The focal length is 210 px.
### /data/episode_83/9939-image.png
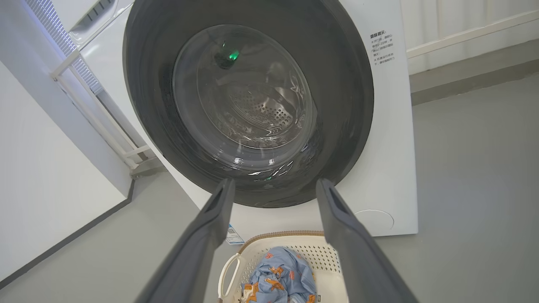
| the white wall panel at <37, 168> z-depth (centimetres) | 108.5 |
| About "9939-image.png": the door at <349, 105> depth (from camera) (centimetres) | 30.0 |
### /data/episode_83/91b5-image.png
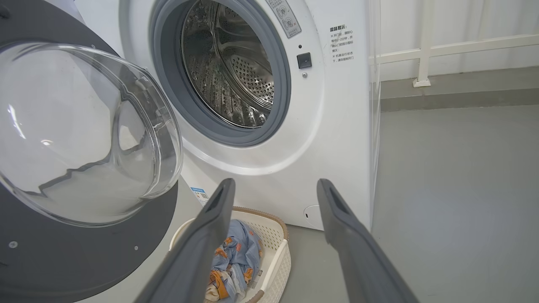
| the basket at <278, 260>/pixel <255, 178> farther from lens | pixel <255, 178> |
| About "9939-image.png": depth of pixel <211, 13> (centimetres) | 29.0 |
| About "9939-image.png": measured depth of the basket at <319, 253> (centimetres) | 47.7 |
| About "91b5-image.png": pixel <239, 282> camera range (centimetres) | 45.1 |
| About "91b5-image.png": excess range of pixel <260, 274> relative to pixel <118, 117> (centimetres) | 19.2 |
